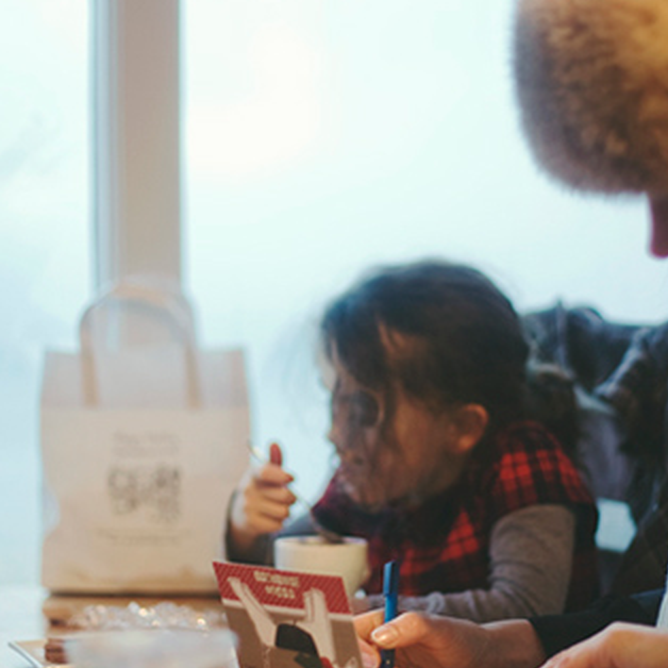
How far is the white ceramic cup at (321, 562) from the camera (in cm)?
164.3
